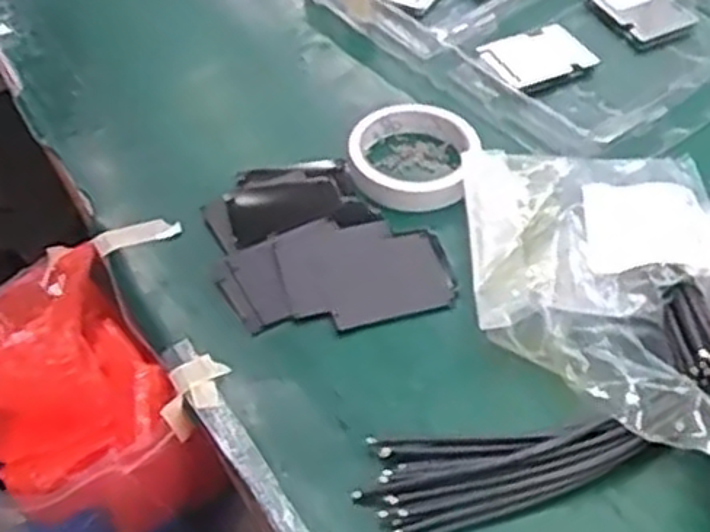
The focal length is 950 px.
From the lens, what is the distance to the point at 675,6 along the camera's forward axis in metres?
0.80

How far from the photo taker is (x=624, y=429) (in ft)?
1.70

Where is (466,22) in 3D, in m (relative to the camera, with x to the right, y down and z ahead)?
(0.088, -0.194, 0.756)

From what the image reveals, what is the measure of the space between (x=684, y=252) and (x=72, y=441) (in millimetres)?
382

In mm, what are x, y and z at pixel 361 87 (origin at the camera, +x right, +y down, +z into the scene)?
(5, -142, 753)

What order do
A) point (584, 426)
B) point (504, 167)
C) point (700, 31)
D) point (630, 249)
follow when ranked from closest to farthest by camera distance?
point (584, 426), point (630, 249), point (504, 167), point (700, 31)

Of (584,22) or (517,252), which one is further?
(584,22)

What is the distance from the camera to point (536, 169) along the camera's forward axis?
65.0 centimetres

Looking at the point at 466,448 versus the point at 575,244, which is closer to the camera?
the point at 466,448

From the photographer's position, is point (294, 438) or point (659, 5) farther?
point (659, 5)

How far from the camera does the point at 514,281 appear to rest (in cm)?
57.4

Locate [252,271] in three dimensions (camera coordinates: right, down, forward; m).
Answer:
(-0.067, 0.003, 0.614)

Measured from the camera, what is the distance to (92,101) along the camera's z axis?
72.3cm

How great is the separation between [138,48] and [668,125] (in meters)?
0.43

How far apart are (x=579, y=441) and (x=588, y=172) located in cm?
21.4

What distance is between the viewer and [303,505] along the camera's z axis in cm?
51.0

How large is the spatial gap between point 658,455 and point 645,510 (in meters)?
0.04

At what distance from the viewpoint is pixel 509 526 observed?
1.645ft

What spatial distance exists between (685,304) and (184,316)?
0.30 m

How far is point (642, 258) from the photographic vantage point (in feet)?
1.87

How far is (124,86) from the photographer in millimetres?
742

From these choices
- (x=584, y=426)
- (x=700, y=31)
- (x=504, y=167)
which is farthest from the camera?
(x=700, y=31)

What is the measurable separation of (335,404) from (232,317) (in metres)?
0.10
